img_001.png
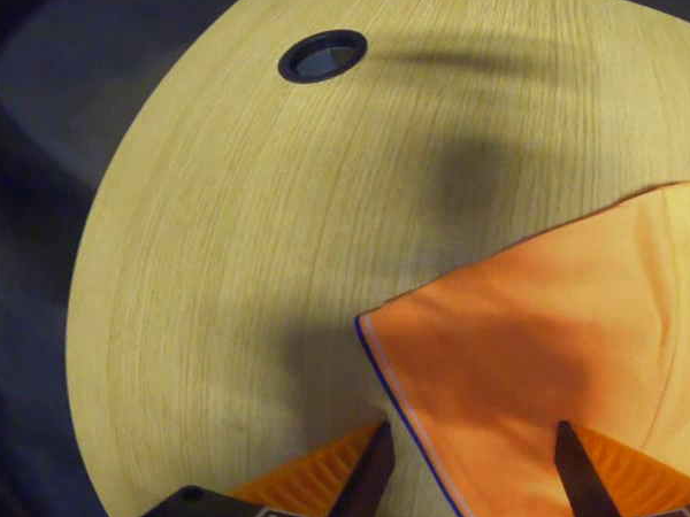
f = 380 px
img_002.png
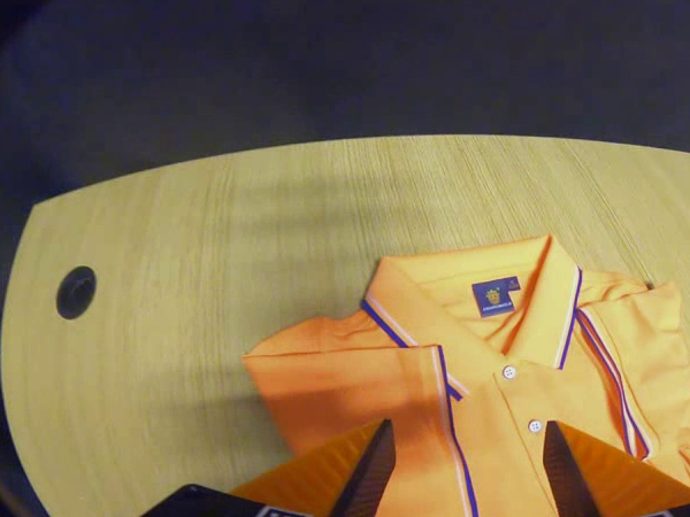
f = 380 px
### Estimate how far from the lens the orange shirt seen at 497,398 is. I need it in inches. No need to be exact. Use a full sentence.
The distance from the camera to the orange shirt seen at 497,398 is 8 inches.

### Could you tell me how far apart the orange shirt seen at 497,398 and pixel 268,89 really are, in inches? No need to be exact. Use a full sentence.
Taking depth into account, the orange shirt seen at 497,398 and pixel 268,89 are 13 inches apart.

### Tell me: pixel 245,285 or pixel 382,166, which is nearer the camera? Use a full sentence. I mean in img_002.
Comparing how far pixel 245,285 and pixel 382,166 are from the camera, the nearer is pixel 245,285.

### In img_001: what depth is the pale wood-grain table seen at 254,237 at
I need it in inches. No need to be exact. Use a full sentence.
The range from the camera to the pale wood-grain table seen at 254,237 is 7 inches.

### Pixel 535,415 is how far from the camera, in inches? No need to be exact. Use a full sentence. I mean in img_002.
The distance from the camera to pixel 535,415 is 8 inches.

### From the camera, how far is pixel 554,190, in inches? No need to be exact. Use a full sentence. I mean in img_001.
The range from the camera to pixel 554,190 is 6 inches.

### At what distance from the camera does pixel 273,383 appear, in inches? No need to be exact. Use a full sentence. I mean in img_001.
The scene depth at pixel 273,383 is 6 inches.

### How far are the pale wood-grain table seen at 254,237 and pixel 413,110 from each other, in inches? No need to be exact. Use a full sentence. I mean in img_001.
A string stretched from the pale wood-grain table seen at 254,237 to pixel 413,110 would measure 4 inches.

